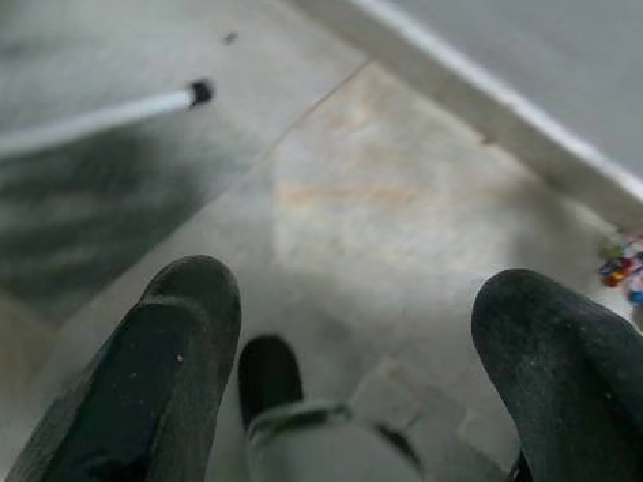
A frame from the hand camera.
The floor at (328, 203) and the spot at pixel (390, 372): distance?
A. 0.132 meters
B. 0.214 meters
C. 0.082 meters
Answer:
B.
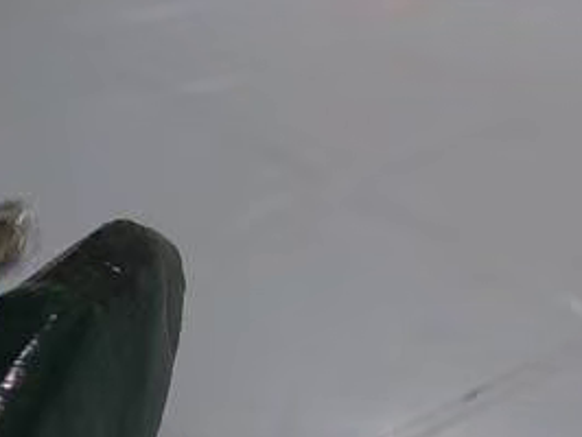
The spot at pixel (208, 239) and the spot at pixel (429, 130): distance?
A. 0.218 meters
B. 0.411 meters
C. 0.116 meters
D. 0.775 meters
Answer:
C.
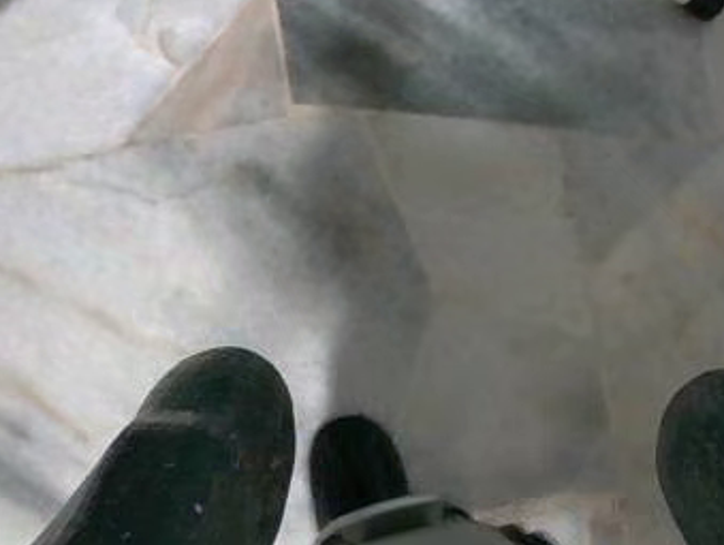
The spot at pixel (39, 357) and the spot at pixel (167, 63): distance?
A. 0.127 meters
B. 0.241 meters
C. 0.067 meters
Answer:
B.
